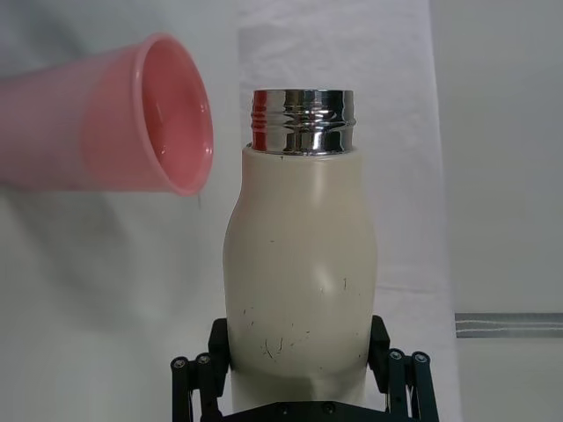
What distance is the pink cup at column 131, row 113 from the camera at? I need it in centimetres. 11.7
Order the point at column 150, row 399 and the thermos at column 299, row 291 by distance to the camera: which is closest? thermos at column 299, row 291
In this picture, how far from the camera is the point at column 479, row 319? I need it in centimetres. 72.9
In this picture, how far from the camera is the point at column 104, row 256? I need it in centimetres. 21.5
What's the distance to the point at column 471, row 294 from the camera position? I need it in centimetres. 74.0
